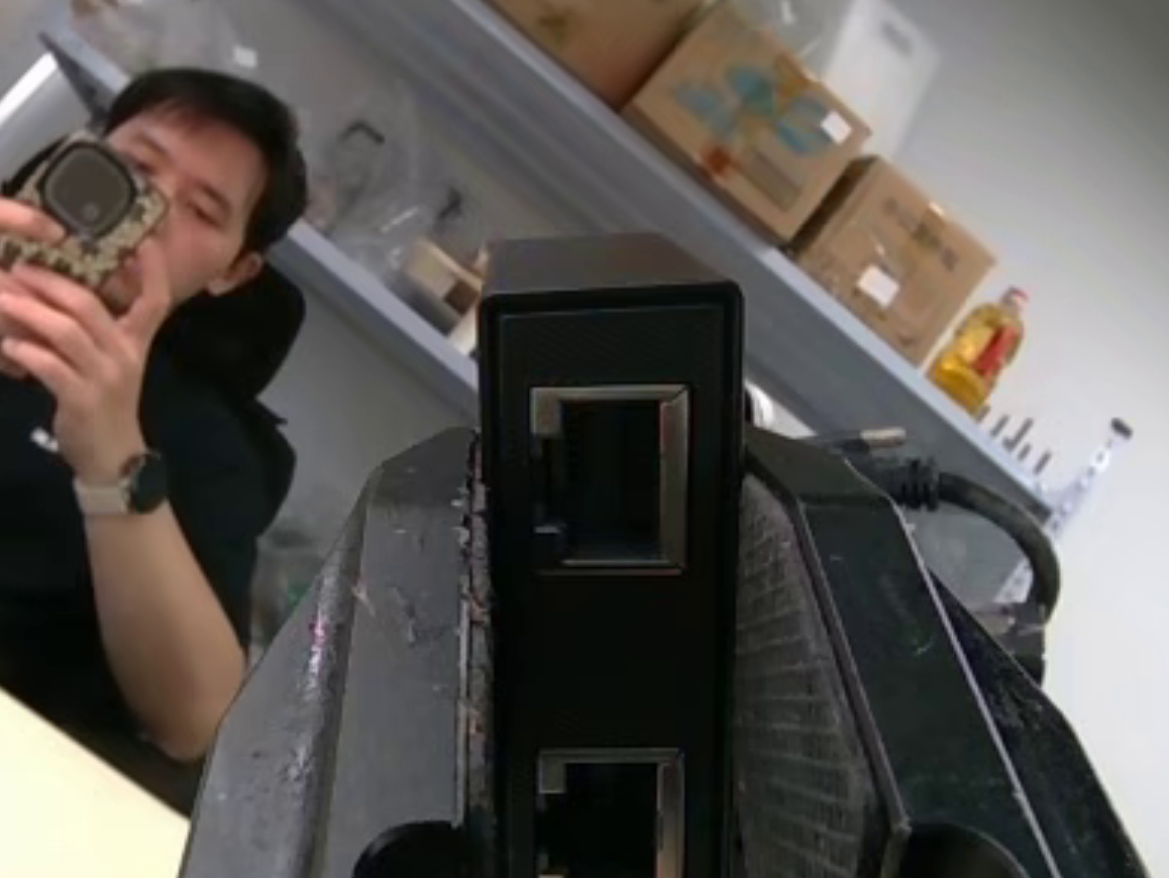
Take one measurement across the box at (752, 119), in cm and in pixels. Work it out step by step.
True size ≈ 25.9 cm
Opposite edges: (672, 52), (832, 186)
Size in pixels = √((832 − 672)² + (186 − 52)²) = 209 px
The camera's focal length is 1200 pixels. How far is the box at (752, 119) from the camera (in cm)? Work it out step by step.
Depth = focal length × true size ÷ size in pixels = 1200 × 25.9 ÷ 209 = 148.7 cm
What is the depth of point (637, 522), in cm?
9.2
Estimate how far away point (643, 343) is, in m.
0.09
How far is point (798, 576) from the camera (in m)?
0.07
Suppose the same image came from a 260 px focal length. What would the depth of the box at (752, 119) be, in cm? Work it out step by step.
Depth = focal length × true size ÷ size in pixels = 260 × 25.9 ÷ 209 = 32.2 cm
